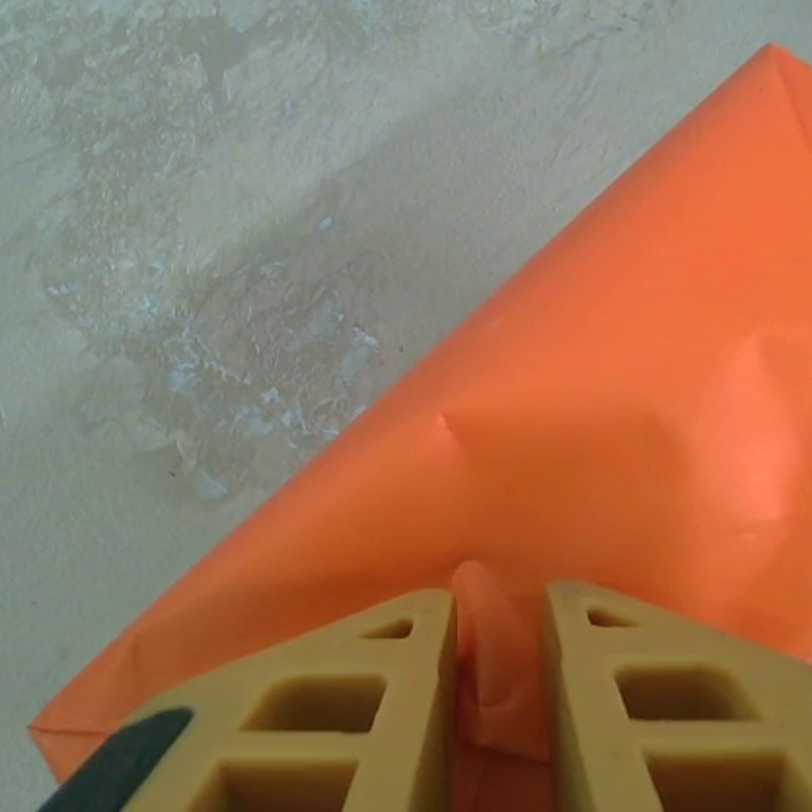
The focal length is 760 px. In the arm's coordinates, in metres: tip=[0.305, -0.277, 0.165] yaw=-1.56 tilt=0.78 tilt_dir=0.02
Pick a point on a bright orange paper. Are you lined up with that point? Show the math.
Bright orange paper: pixel (764, 404)
Going straight down, the gripper lands at: (497, 616)
Offset right in the picture ≈ 0.032 m
Offset up in the picture ≈ 0.025 m
Picture right, in the arm's axes = (cos(yaw), sin(yaw)) = (cos(-1.56), sin(-1.56)) = (0.011, -1.000)
Picture up, in the arm's axes = (-sin(yaw), cos(yaw)) = (1.000, 0.011)
Move = offset right · picture right + offset up · picture up = 0.032 · (0.011, -1.000) + 0.025 · (1.000, 0.011) = (0.025, -0.032) m
Goal = tip + move = (0.305, -0.277) + (0.025, -0.032) = (0.330, -0.309) m
Length of the move = √(0.025² + (-0.032)²) = 0.041 m
Lined up (within 0.02 m)? 0.041 ≥ 0.02, so no
